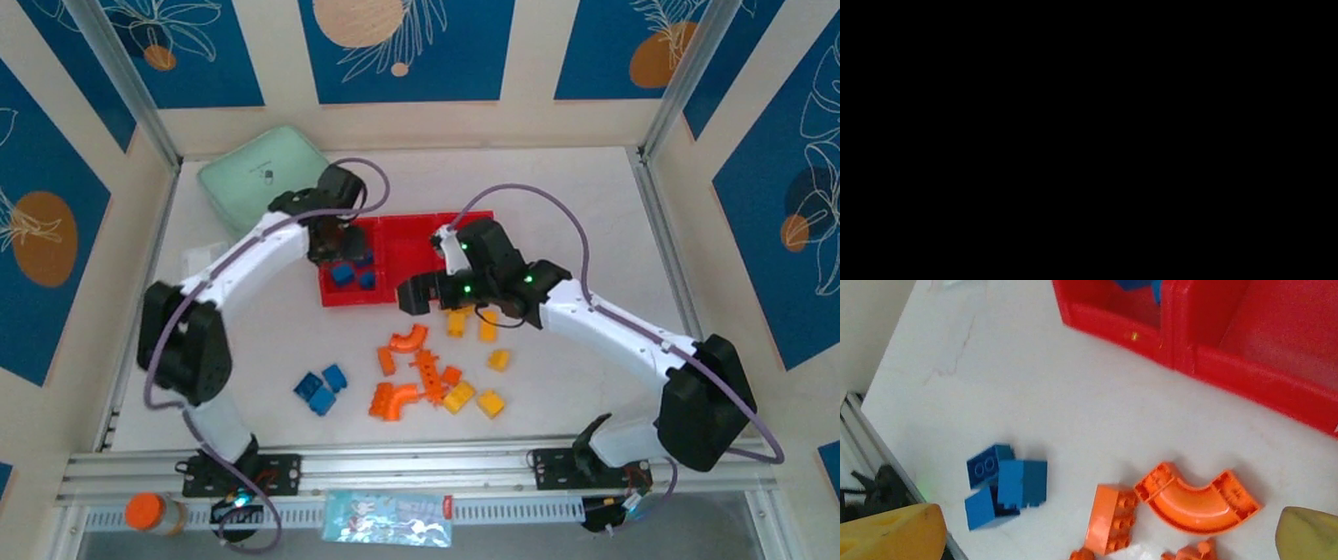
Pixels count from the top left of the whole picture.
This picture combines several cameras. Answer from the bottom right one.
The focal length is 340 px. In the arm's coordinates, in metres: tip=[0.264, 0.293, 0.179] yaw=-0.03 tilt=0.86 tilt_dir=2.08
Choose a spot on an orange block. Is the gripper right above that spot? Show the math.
Orange block: at (1112, 517)
Going straight down, the gripper lands at: (1227, 502)
Gap right in the image: about -0.078 m
Gap up in the image: about -0.012 m
Image right, in the arm's axes = (cos(yaw), sin(yaw)) = (cos(-0.03), sin(-0.03)) = (1.000, -0.030)
Image up, in the arm's axes = (-sin(yaw), cos(yaw)) = (0.030, 1.000)
Move = gap right * image right + gap up * image up = -0.078 * (1.000, -0.030) + (-0.012) * (0.030, 1.000) = (-0.078, -0.010) m
New position = tip + move = (0.264, 0.293) + (-0.078, -0.010) = (0.186, 0.283) m
Distance to move = sqrt((-0.078)^2 + (-0.010)^2) = 0.079 m
Lined up (within 0.02 m)? 0.079 >= 0.02, so no
